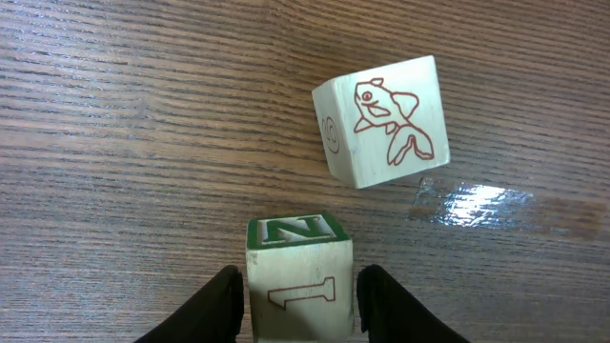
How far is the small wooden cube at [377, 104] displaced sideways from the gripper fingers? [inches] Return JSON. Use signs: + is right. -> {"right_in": 0.8}
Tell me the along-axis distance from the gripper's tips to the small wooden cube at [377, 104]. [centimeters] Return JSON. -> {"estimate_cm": 1.1}
